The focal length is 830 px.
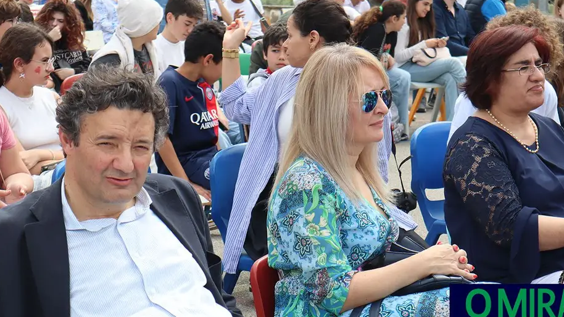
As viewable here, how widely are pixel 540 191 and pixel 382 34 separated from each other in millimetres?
5571

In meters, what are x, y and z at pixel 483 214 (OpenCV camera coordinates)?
(0.74, 0.20, 3.01)

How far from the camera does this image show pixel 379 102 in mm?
2798

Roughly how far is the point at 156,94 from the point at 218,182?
165 cm

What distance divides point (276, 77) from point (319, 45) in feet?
1.06

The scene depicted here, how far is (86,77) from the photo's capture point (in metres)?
2.36

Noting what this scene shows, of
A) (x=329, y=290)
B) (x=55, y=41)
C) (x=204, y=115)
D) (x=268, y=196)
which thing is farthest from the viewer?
(x=55, y=41)

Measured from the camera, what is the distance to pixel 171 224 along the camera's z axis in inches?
94.7

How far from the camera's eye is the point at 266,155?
3.83 m

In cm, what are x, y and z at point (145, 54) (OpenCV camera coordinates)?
(-106, -80, 642)

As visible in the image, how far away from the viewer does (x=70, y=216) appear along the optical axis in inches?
89.3

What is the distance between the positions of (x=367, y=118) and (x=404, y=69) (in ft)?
22.2

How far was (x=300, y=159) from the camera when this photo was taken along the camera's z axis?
8.87 ft

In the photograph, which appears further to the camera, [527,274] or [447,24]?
[447,24]

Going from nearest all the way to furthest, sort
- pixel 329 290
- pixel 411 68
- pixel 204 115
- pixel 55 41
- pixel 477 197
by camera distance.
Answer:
1. pixel 329 290
2. pixel 477 197
3. pixel 204 115
4. pixel 55 41
5. pixel 411 68

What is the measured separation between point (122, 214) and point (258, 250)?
154 centimetres

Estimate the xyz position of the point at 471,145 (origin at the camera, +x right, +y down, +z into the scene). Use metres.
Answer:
(0.71, -0.05, 3.10)

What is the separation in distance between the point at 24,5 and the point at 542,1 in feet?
22.8

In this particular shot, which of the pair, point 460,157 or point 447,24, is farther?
point 447,24

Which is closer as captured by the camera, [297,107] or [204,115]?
[297,107]

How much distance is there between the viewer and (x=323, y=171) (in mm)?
2655

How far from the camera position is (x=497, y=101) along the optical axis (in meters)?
3.28

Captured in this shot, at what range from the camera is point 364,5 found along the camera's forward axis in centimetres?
1295
